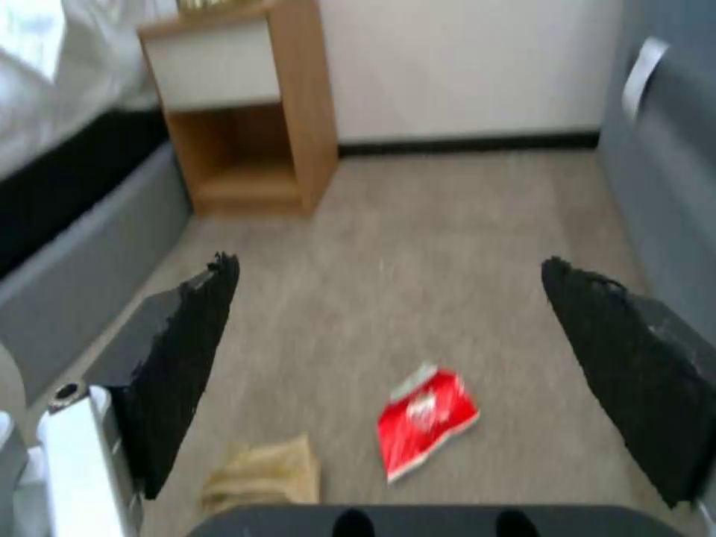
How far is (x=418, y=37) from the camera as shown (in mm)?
1071

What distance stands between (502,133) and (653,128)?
1.662 ft

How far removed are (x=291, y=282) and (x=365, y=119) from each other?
0.55m

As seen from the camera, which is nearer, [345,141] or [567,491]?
[567,491]

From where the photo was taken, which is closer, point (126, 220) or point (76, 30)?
point (76, 30)

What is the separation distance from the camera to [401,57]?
3.624 feet

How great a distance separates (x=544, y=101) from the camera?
3.471ft

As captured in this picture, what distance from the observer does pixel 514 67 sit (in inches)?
40.91

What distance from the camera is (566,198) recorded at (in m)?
0.95

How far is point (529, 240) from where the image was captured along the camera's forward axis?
0.86m

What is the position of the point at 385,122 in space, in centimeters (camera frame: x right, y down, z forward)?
(9.1, -36.7, 120.5)

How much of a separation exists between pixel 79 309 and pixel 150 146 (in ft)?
1.31

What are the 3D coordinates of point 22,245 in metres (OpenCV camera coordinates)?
(-0.689, -0.037, 0.737)

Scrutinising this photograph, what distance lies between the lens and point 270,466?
0.53 m

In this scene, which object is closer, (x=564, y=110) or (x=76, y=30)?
(x=76, y=30)

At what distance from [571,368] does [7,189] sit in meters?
1.09

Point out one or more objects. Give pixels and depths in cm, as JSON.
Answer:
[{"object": "red packet", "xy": [424, 421], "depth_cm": 56.0}]

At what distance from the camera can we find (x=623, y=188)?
2.721ft
